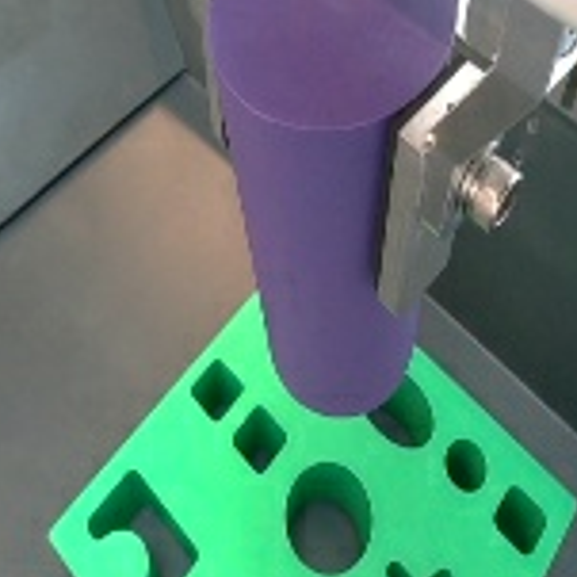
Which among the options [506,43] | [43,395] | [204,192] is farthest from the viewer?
[204,192]

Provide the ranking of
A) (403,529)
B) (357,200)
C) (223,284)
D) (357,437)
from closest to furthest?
(357,200) → (403,529) → (357,437) → (223,284)

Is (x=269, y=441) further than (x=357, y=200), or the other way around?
(x=269, y=441)

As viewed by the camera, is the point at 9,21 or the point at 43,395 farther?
the point at 9,21

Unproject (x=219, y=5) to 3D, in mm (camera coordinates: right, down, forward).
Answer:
(-14, -43, 123)

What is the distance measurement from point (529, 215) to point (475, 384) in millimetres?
116

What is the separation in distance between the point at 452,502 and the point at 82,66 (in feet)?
1.384

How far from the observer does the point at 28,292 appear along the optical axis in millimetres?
483

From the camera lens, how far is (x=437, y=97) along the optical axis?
0.347 ft

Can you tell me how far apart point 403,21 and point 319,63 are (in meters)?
0.018

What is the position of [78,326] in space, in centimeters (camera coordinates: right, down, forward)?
(-16.5, 2.3, 47.0)

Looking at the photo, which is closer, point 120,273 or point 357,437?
point 357,437

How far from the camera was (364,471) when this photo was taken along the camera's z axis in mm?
371

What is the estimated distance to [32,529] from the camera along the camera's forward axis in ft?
1.319

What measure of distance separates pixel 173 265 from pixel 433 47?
0.404 metres

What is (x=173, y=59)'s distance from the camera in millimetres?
588

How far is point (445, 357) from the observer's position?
462mm

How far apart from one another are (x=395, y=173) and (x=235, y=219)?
0.415 metres

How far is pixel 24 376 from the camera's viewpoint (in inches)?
17.75

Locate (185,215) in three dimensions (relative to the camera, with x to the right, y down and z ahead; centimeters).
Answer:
(-8.9, -4.7, 51.9)

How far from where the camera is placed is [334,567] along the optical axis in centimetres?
39.2

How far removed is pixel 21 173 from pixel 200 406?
25.3 centimetres

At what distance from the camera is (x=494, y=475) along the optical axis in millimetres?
370
